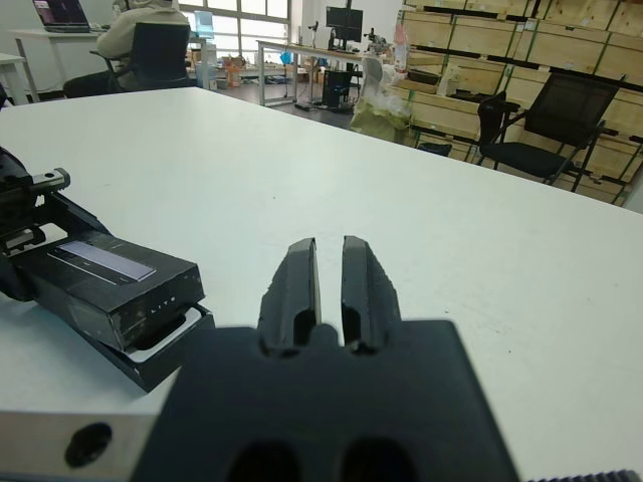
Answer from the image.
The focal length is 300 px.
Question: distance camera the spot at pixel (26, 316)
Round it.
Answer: 0.2 metres

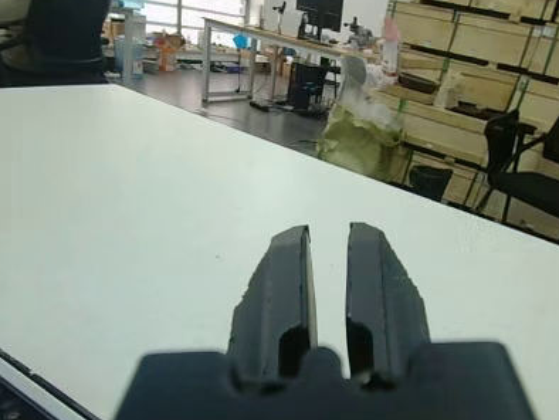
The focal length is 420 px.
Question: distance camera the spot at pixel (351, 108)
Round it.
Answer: 2.7 metres

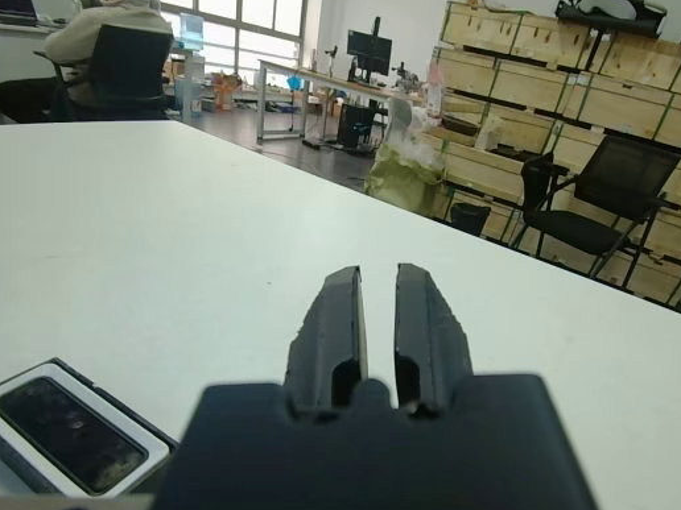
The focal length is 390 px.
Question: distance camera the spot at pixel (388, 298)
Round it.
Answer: 0.4 metres

